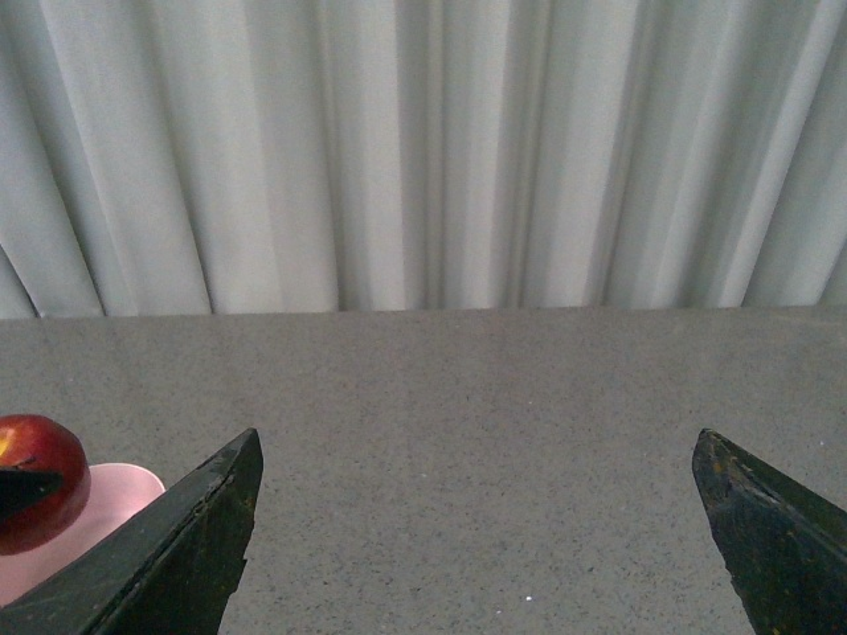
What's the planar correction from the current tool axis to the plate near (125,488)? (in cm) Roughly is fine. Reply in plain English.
Move the gripper 25 centimeters to the left and 25 centimeters down.
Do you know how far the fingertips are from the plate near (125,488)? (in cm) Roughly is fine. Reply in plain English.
approx 41 centimeters
